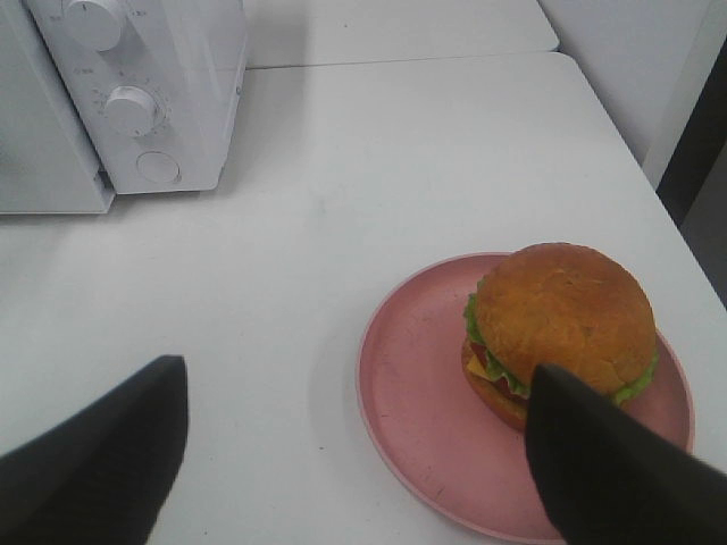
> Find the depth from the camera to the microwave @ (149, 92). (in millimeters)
The camera is 448 mm from the microwave @ (149, 92).
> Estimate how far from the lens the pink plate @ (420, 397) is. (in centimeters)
I'd say 35.5 cm.
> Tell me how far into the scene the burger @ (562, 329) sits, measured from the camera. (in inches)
It's roughly 11.3 in from the lens.
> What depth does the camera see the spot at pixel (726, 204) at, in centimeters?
Maybe 115.2 cm.
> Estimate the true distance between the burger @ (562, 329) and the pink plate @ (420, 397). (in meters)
I'd say 0.107 m.
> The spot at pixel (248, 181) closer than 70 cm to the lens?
Yes.
